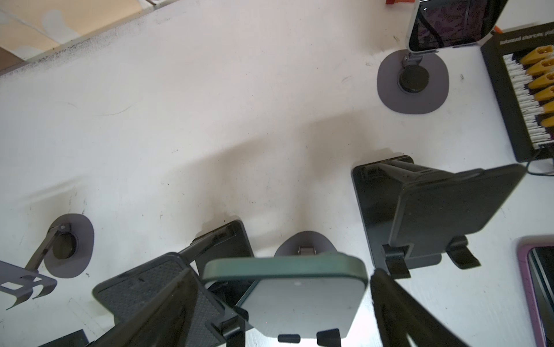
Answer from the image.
Side of the black stand @ 422,206 the gripper is on (as seen in the image): left
The answer for where the black stand @ 422,206 is vertically in the image relative to the phone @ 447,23 is down.
In this shot, the vertical image direction of the grey stand @ 416,103 with respect to the phone is down.
Camera depth of the black stand @ 422,206 relative to the grey stand @ 416,103: closer.
The gripper lines up with the grey stand @ 416,103 by moving to the right.
The direction the phone must move sideways to be horizontally centred in the image is left.
